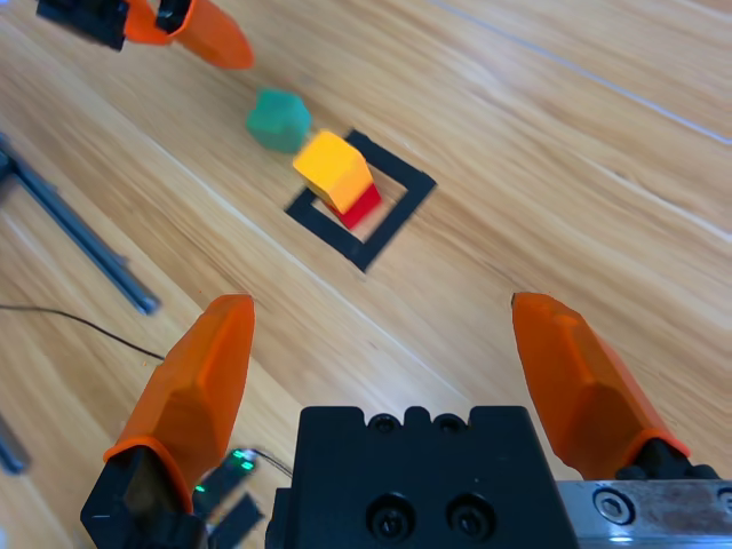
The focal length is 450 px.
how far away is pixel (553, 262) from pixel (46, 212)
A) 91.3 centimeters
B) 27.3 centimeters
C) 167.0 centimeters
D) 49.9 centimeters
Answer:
D)
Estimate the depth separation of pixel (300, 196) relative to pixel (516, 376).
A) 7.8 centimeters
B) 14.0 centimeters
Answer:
A)
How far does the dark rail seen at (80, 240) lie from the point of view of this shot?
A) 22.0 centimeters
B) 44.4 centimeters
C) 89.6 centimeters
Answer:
B)
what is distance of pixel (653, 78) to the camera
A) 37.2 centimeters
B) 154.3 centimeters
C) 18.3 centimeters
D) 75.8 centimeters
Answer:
A)
